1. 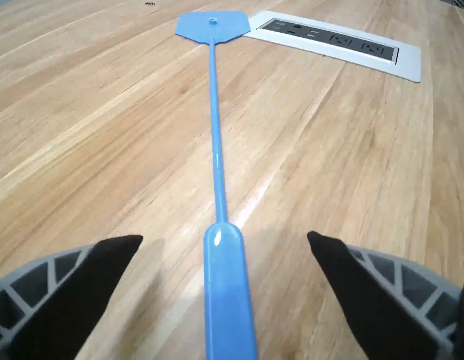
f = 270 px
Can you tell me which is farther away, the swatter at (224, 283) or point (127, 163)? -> Point (127, 163)
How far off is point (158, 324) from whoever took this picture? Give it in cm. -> 12.2cm
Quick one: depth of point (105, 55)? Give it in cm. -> 31.0cm
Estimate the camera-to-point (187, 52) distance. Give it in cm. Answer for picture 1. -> 31.2cm
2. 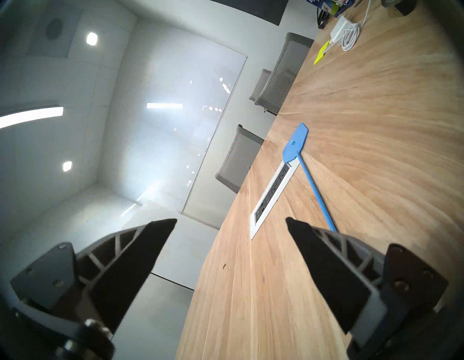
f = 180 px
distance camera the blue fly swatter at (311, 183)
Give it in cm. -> 29.2cm
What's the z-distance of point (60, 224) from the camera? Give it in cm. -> 207.0cm
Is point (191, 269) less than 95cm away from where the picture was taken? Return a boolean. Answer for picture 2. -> False
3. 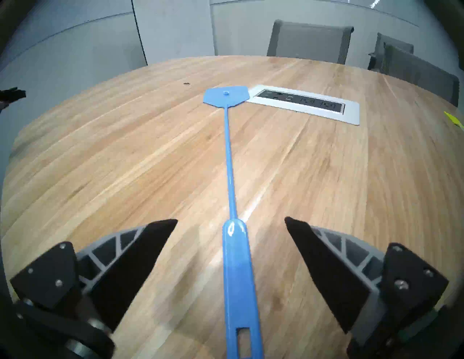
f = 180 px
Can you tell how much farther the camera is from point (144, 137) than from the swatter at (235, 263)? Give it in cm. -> 15.9cm
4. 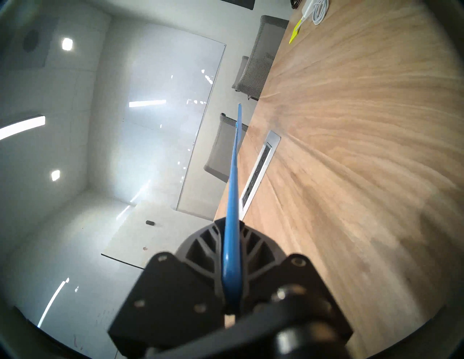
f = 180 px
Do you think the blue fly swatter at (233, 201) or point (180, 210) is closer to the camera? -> The blue fly swatter at (233, 201)
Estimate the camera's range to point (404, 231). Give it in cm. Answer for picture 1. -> 15.6cm
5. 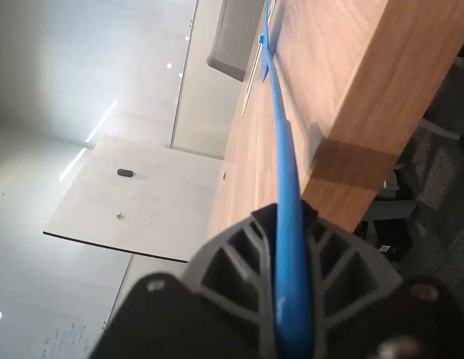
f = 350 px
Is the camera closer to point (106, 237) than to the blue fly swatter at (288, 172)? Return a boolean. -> False
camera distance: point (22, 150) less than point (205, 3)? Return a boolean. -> False
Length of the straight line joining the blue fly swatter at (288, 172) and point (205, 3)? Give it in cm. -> 298.1cm
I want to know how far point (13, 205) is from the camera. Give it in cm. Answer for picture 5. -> 286.8cm
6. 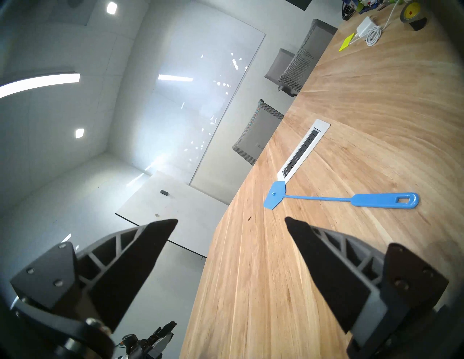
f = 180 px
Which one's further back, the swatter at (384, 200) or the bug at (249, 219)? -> The bug
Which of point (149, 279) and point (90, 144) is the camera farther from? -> Point (90, 144)
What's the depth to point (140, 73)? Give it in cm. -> 260.6cm
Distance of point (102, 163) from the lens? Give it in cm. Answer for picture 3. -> 24.6cm
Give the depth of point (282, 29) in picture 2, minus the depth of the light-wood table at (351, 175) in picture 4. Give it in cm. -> 108.0cm
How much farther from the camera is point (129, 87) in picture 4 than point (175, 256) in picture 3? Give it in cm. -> 230.1cm
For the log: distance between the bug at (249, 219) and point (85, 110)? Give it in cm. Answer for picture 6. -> 290.9cm
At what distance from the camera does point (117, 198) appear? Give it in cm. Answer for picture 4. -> 312.6cm
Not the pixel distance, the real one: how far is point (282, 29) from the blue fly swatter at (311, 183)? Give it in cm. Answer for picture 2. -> 152.0cm
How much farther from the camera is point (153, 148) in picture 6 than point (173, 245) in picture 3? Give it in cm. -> 297.9cm
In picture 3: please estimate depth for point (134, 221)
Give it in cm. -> 16.9cm
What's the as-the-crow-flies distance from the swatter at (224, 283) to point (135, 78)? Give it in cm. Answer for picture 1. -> 23.1cm
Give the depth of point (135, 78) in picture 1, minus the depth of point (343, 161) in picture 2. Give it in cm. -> 3.5cm
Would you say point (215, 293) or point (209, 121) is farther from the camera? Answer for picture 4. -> Point (209, 121)
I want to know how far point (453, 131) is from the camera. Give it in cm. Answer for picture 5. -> 107.2cm
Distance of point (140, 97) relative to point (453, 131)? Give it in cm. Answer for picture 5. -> 282.3cm
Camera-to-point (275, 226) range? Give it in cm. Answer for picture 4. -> 26.6cm
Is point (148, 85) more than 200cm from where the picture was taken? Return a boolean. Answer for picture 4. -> True
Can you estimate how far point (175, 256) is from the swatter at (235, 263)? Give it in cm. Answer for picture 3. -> 5.1cm
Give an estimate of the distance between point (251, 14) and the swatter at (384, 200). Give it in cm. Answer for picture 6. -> 295.0cm
